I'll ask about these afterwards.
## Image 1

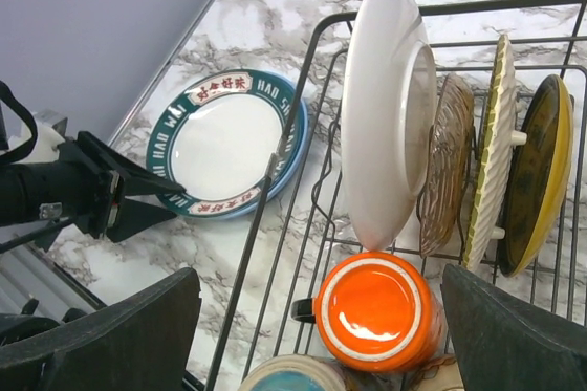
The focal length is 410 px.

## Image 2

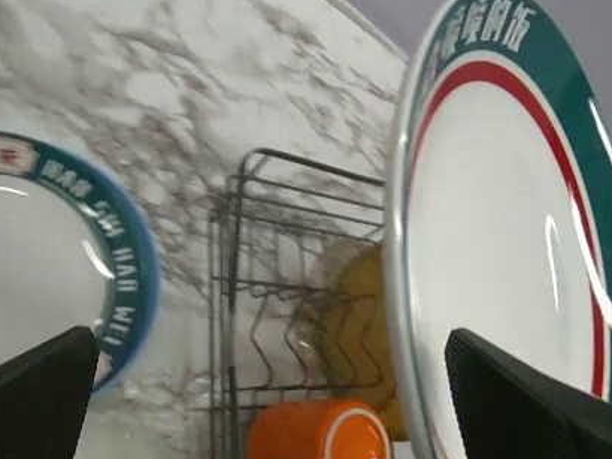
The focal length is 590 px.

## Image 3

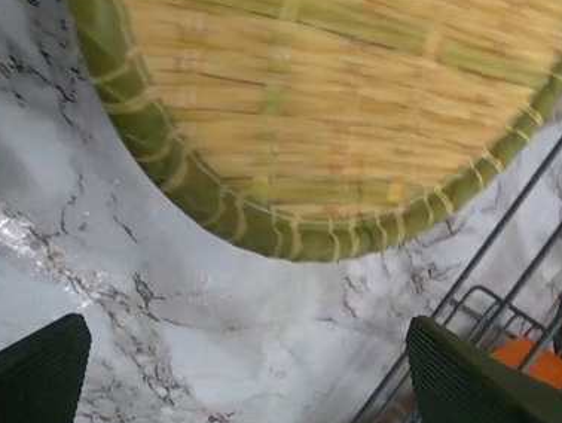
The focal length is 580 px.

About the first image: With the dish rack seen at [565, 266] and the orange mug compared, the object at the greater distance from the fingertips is the dish rack.
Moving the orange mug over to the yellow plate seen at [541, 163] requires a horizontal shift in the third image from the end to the right.
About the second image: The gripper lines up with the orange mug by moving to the right.
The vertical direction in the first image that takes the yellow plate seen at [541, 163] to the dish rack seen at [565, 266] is down.
